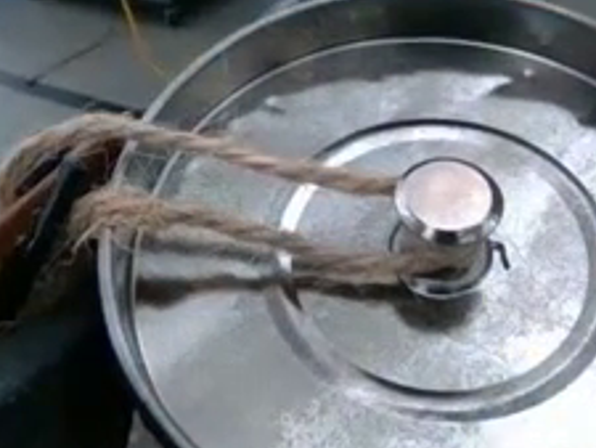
Depth estimate for the spot at [337, 237], please. (in centimeters) Round it. Reply in plain English.
Answer:
Its depth is about 10 cm.
Depth estimate for the silvery can-like candle stick holder seen at [433, 322], please. (in centimeters) Round it. Reply in plain English.
Answer:
Its depth is about 9 cm.
Depth estimate for the spot at [380, 369], please. (in centimeters) Round it. Reply in plain English.
Answer:
Its depth is about 9 cm.
Depth estimate for the spot at [454, 258], please. (in centimeters) Round it. Reply in plain English.
Answer:
Its depth is about 9 cm.
